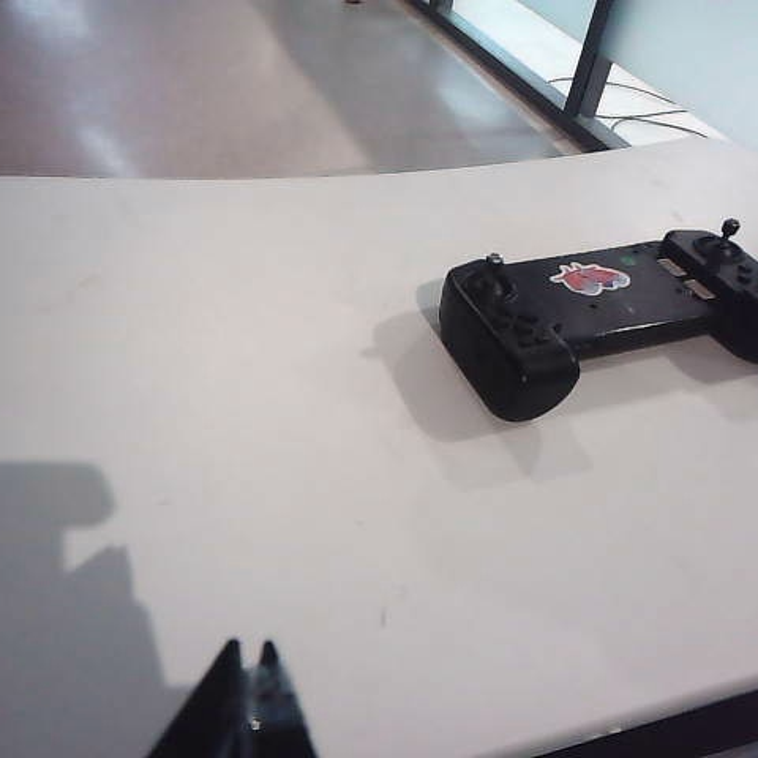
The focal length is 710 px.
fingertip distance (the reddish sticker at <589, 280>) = 16.4 in.
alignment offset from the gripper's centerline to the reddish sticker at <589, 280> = Right: 7.0 in, down: 3.4 in.
